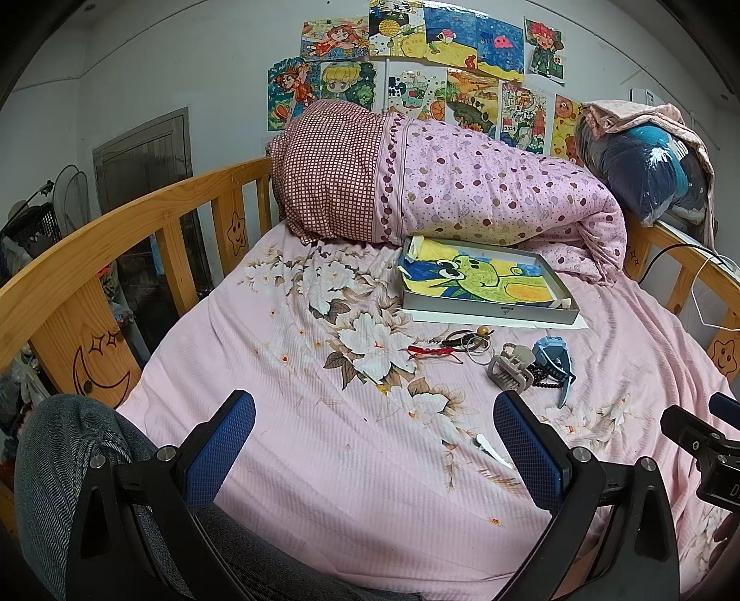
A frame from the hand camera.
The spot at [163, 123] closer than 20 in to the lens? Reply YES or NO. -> NO
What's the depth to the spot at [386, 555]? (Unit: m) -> The camera is 0.169 m from the spot at [386, 555].
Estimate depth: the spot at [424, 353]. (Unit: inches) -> Estimated at 15.2 in.
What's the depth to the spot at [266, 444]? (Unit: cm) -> Around 25.4 cm.
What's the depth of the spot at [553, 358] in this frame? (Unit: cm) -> That's 36.7 cm.
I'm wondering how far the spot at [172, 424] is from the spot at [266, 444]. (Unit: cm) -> It's about 11.2 cm.
